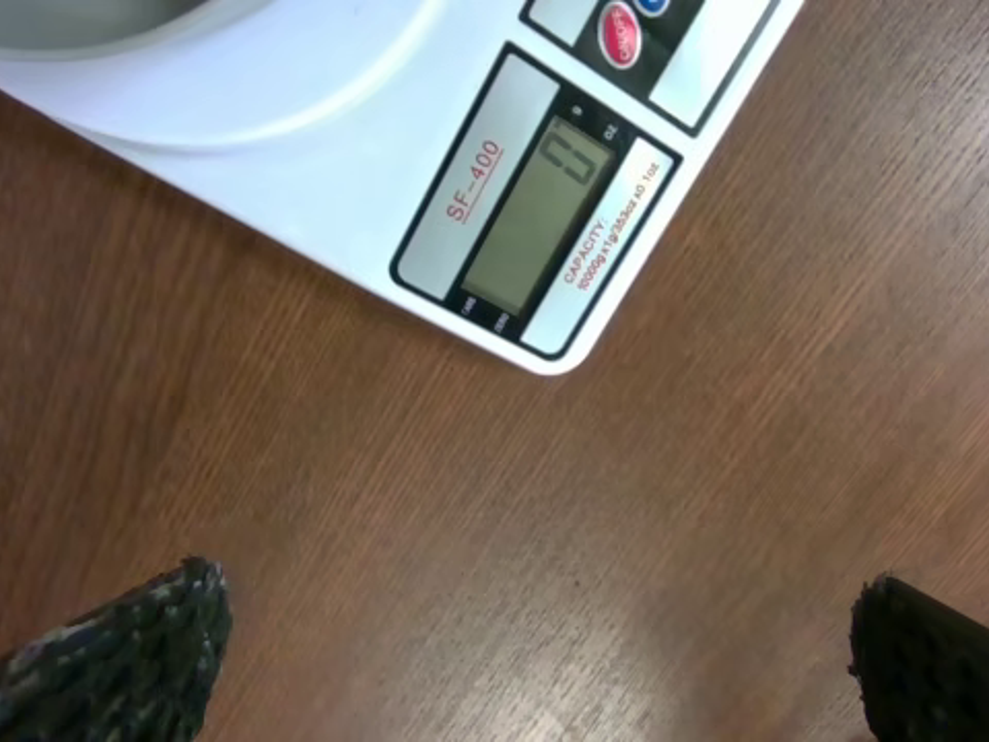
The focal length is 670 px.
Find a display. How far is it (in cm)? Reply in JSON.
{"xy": [567, 163], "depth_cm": 17.9}
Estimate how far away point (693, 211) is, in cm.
20.3
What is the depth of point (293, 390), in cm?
21.2
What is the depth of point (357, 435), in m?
0.22
